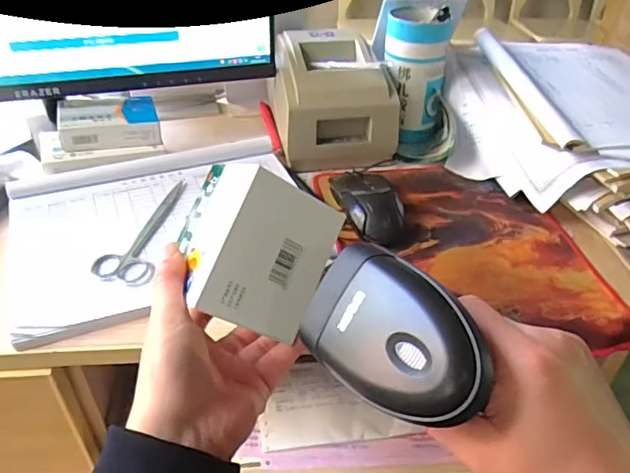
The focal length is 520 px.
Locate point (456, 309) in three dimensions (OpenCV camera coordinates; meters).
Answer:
(0.066, 0.034, 0.245)

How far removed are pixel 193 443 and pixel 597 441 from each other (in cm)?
19.7

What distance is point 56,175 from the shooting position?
0.55m

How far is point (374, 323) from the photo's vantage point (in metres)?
0.26

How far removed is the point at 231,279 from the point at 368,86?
0.35 meters

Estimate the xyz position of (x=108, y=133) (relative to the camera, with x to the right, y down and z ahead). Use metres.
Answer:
(-0.224, -0.111, 0.568)

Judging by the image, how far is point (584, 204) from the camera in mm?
513

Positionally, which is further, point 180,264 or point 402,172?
point 402,172

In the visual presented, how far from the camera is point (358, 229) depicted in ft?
1.68

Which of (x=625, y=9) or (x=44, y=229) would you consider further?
(x=625, y=9)

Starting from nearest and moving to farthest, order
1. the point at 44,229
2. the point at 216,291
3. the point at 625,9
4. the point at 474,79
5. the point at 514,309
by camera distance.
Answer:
the point at 216,291
the point at 514,309
the point at 44,229
the point at 474,79
the point at 625,9

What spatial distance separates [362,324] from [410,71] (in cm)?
44.7

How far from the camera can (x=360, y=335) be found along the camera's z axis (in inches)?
10.24

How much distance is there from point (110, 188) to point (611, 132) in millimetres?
511

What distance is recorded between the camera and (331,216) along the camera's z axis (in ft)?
1.14

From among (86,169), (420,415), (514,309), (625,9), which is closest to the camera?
(420,415)

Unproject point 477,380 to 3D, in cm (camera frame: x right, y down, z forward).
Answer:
(7.1, 6.3, 23.0)

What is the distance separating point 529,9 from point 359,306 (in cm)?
276.6

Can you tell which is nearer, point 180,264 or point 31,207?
point 180,264

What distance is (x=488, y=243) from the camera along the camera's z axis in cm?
51.5

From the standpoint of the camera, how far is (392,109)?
58.4cm

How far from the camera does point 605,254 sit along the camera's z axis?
51.2 cm

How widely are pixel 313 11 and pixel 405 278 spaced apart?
2454 mm
